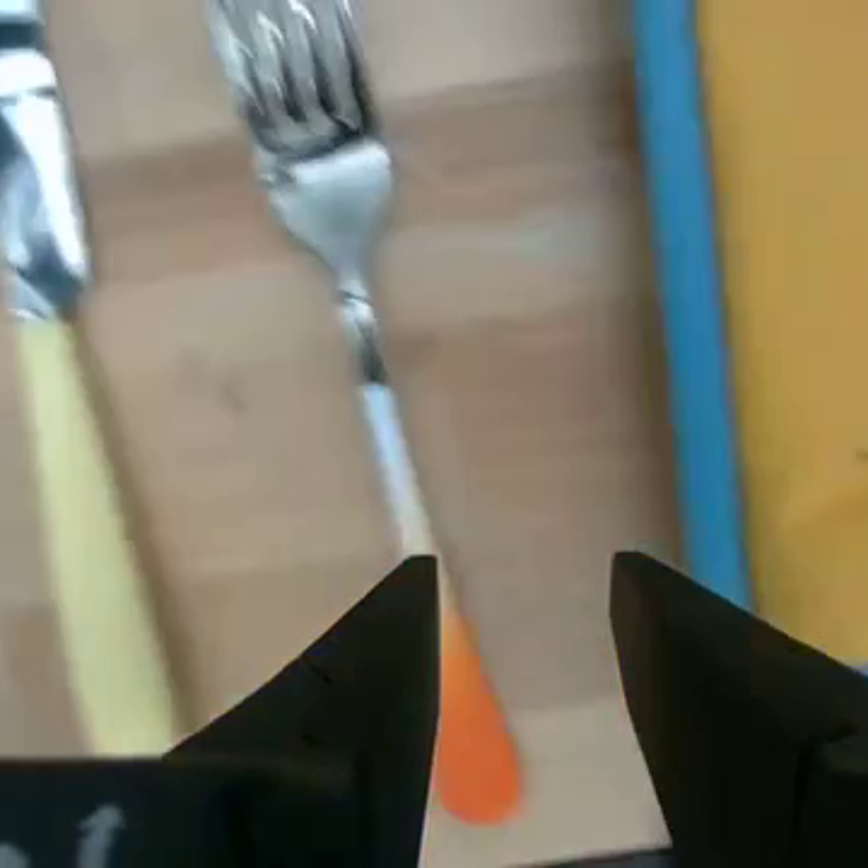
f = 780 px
Operator: Scanning the photo from left to right, which object comes up first: the orange handle seen at [468, 724] or the yellow-handled knife seen at [68, 505]?
Robot: the yellow-handled knife
Operator: If this photo were printed and then turned round through a half circle, which side would the yellow-handled knife seen at [68, 505] be on, left or right?
Robot: right
